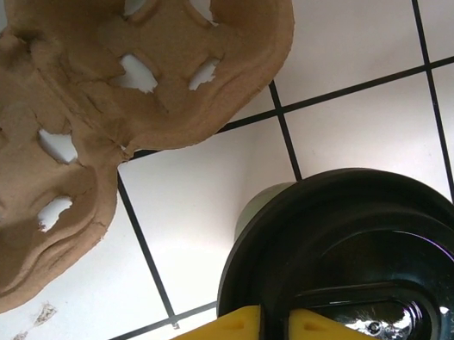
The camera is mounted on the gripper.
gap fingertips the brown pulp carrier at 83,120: 11.4 centimetres
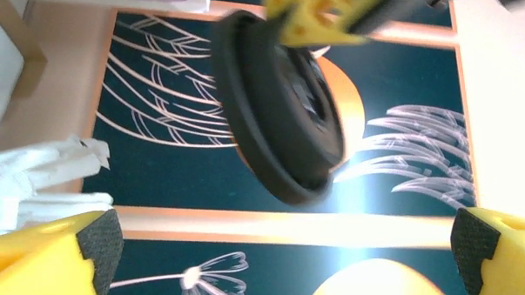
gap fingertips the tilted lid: 3.4 centimetres
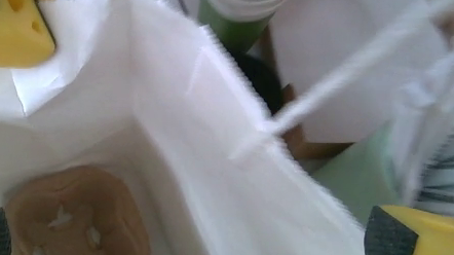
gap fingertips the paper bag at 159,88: 10.3 centimetres
